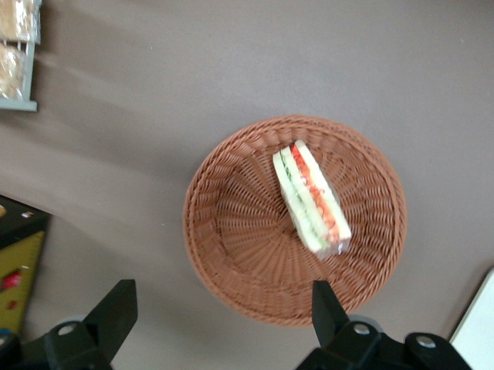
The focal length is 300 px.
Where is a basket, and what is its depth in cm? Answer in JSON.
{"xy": [231, 253], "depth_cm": 45.2}
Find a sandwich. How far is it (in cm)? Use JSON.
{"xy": [312, 197], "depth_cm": 34.5}
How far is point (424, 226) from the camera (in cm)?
44.2
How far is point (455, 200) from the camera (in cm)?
43.2
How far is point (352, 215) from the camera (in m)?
0.426
